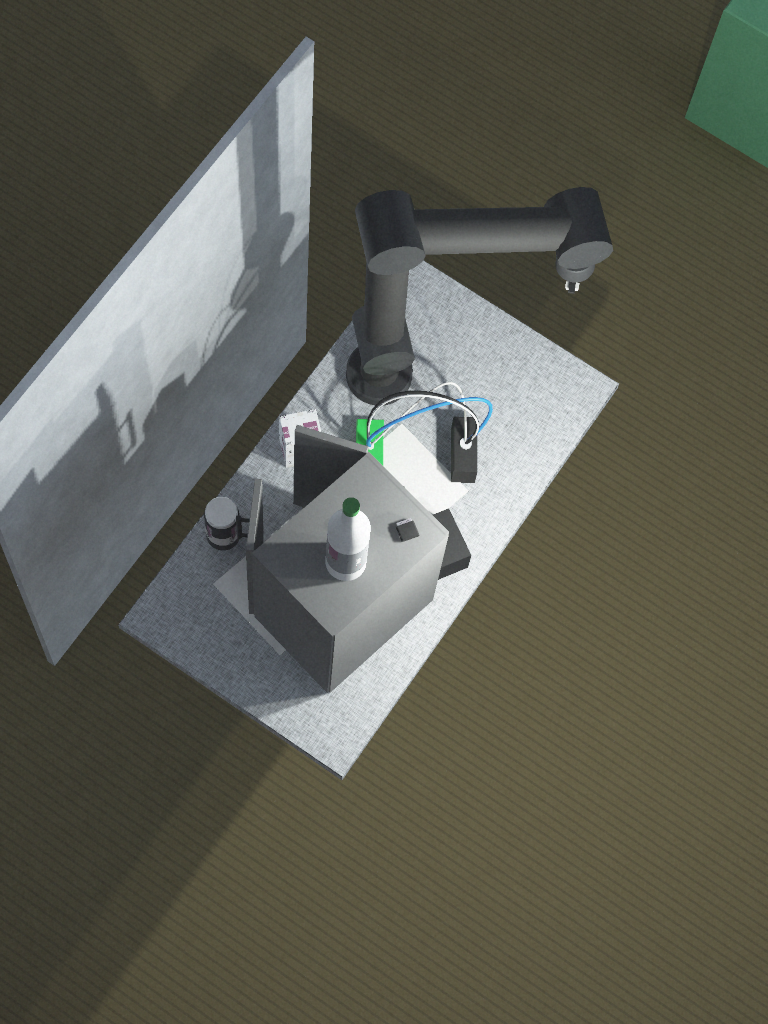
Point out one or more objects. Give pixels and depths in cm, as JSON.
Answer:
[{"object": "bottle", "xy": [347, 541], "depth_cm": 349.4}, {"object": "plug", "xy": [407, 530], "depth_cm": 371.0}]

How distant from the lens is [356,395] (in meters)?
4.240

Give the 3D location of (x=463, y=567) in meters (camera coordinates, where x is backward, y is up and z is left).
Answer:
(-4.113, -0.115, -0.164)

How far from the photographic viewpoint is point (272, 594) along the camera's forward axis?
3.795 meters

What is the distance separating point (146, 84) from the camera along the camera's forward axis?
544.6 centimetres

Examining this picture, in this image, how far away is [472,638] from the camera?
16.242 ft

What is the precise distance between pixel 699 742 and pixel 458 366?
1.229 meters

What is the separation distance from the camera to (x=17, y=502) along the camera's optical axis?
3.929 meters

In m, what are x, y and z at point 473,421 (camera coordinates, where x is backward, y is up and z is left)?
(-4.170, 0.190, -0.188)

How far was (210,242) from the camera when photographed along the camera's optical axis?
4.050m

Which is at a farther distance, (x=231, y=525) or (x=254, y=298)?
(x=254, y=298)

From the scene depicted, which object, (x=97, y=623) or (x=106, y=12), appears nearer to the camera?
(x=97, y=623)

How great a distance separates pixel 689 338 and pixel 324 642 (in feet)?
6.306

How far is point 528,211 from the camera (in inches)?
146.87

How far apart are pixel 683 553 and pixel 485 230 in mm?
1613

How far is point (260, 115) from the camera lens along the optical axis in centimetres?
387.1

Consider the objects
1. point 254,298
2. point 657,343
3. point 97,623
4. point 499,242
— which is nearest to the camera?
point 499,242

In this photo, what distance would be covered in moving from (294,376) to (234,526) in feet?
4.017
